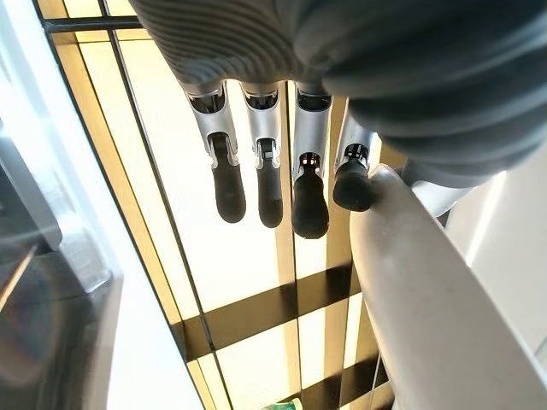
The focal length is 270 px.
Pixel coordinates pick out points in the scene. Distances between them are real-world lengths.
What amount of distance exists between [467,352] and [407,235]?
36 mm

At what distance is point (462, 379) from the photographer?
0.069 metres

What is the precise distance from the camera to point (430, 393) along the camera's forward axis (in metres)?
0.075

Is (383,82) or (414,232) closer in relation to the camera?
(383,82)

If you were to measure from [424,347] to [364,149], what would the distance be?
0.083m

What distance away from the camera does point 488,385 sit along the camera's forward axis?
6.0 cm

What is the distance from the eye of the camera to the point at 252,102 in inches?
4.75

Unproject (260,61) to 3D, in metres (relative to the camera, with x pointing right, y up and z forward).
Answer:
(-0.005, 0.046, 0.078)

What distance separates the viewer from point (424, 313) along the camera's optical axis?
0.254 feet

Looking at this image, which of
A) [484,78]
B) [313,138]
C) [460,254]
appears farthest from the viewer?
[313,138]

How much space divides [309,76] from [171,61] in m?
0.044

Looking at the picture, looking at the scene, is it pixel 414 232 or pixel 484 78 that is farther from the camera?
pixel 414 232

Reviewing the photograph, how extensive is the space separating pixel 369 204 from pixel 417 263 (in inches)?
1.26

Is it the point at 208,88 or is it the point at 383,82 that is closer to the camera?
the point at 383,82

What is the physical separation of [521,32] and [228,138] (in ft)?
0.342

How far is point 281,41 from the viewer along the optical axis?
69 mm

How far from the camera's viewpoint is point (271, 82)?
9.0 cm

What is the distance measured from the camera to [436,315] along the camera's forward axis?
7.4 centimetres

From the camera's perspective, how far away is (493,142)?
0.065 m

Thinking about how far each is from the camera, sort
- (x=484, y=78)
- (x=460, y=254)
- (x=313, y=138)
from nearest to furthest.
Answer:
(x=484, y=78) → (x=460, y=254) → (x=313, y=138)

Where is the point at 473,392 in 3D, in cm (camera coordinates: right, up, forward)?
(5.3, -4.7, 7.3)

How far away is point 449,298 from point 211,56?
0.311ft

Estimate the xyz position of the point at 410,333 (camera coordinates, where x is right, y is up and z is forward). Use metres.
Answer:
(0.040, -0.034, 0.081)
